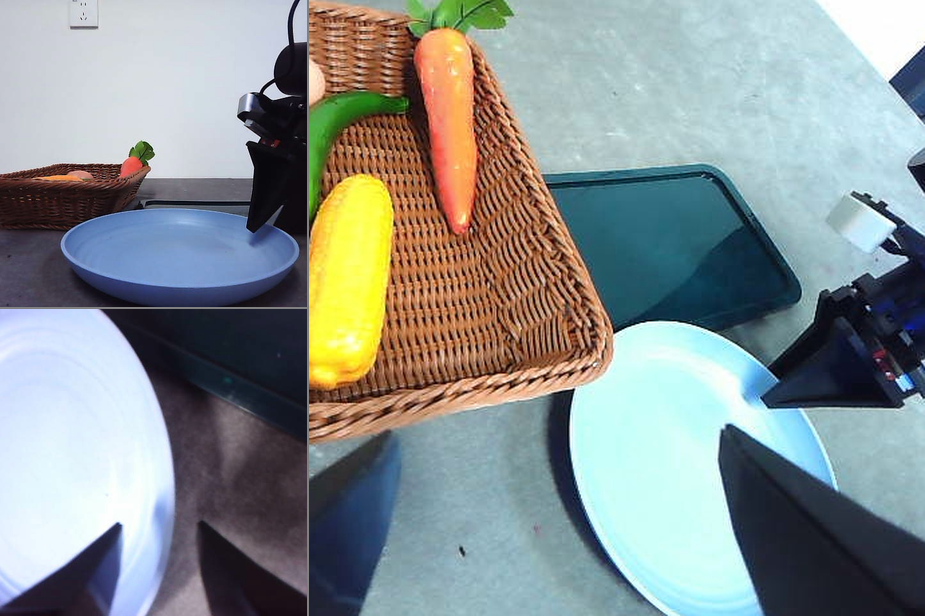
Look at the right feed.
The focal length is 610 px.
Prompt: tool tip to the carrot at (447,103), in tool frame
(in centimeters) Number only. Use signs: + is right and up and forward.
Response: (-7.8, 5.0, 32.5)

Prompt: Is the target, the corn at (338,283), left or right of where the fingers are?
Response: left

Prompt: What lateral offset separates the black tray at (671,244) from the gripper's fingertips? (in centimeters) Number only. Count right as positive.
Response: 9.3

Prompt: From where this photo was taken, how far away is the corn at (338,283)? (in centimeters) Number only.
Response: 30.5

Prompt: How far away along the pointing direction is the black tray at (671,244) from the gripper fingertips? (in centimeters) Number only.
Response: 40.0

